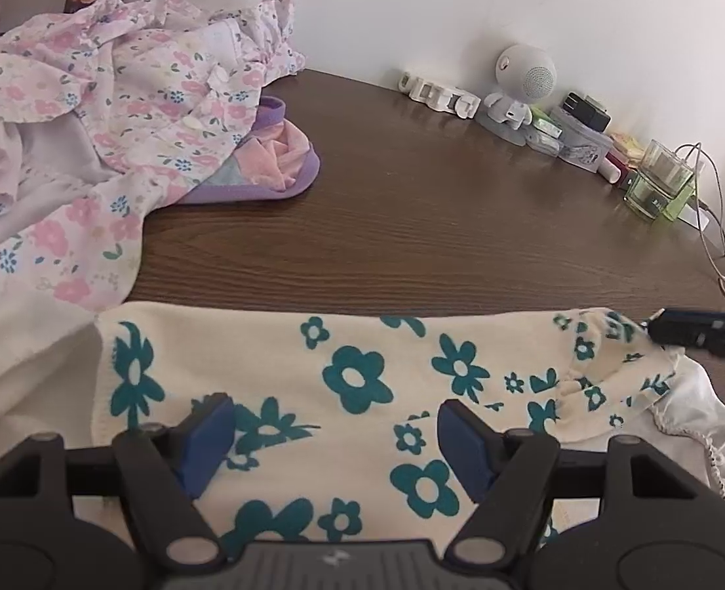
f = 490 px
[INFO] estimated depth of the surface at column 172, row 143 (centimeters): 26.1
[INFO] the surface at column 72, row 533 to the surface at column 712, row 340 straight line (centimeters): 34.1
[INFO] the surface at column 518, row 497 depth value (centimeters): 7.5
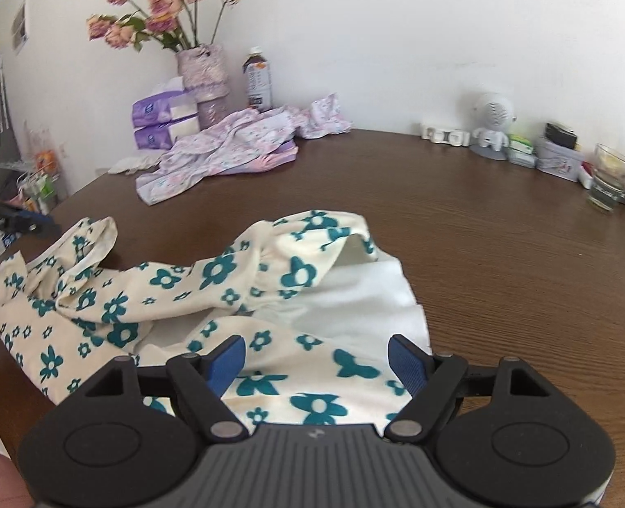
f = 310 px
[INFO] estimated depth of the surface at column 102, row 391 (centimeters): 6.6
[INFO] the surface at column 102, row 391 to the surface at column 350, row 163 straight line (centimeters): 47.4
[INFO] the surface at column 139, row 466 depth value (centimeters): 3.8
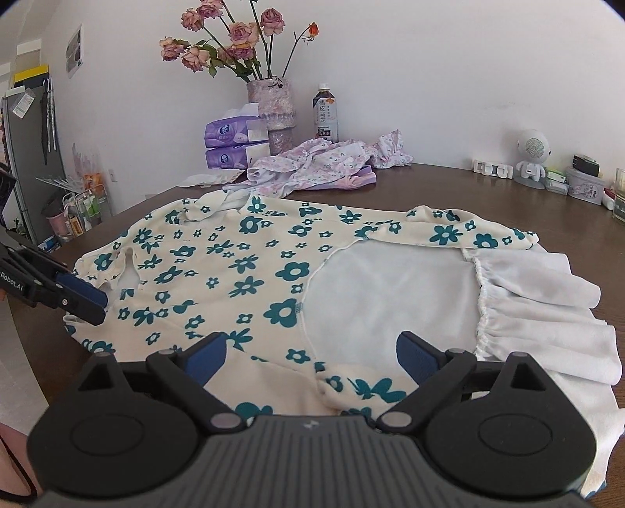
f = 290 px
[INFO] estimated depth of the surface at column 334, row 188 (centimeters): 50.0
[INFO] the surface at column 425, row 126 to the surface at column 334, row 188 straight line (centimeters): 35.4
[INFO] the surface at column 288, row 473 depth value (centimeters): 4.1
